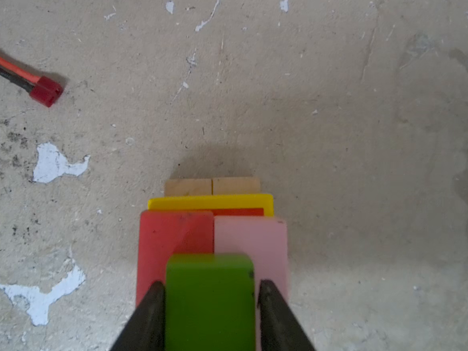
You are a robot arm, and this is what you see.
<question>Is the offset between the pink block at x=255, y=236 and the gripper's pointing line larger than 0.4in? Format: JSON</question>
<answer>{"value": true}</answer>
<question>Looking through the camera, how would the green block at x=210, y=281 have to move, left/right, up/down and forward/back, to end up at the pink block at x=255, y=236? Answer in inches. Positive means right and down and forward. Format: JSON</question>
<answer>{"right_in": 0.7, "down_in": -0.3, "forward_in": 0.7}</answer>
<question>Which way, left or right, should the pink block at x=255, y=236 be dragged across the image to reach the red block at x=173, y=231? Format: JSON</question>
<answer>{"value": "left"}</answer>
